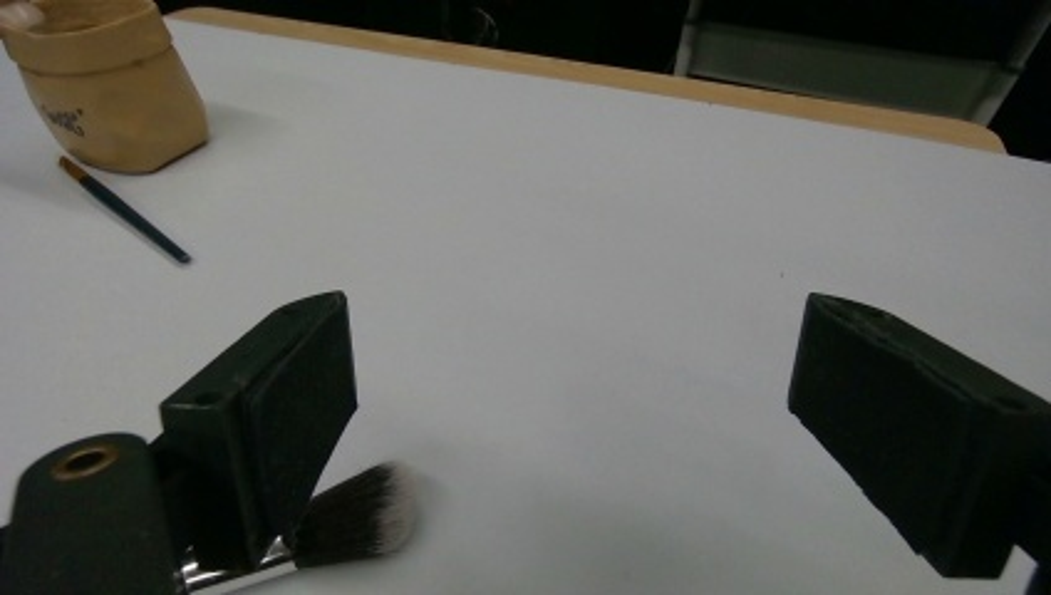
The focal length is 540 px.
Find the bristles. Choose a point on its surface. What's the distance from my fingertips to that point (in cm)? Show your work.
Where the fingertips would meet: pixel (567, 328), depth ≈ 11.2 cm
Bristles: pixel (353, 511), depth ≈ 14.6 cm
Ahead = object depth - fingertip depth = 14.6 - 11.2 = 3.4 cm
Right of the fingertips ≈ -5.5 cm
Down from the fingertips ≈ 5.2 cm
Total distance = sqrt(ahead^2 + right^2 + down^2) = sqrt(3.4^2 + (-5.5)^2 + 5.2^2) = 8.3 cm
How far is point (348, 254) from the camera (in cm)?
25.2
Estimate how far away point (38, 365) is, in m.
0.20
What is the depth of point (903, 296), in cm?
23.2
